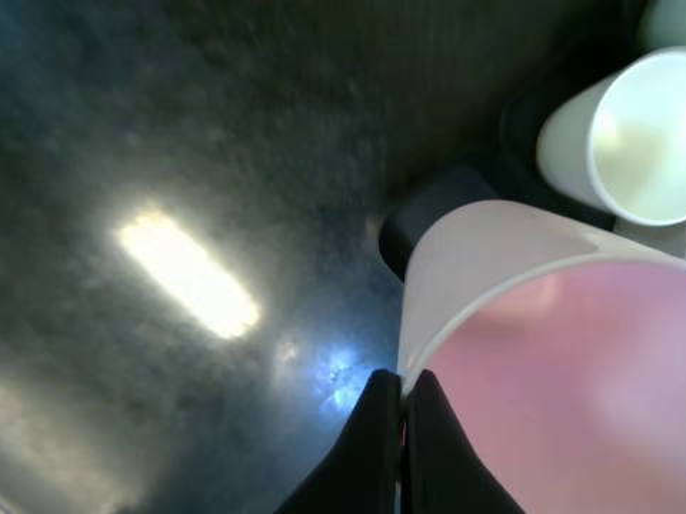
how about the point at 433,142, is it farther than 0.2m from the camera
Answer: Yes
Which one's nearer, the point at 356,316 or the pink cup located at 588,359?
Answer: The pink cup located at 588,359
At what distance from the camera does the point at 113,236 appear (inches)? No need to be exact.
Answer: Approx. 11in
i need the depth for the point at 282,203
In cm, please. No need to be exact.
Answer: Approx. 29cm
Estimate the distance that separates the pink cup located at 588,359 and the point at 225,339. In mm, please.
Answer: Approx. 222mm
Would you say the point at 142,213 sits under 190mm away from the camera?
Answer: No
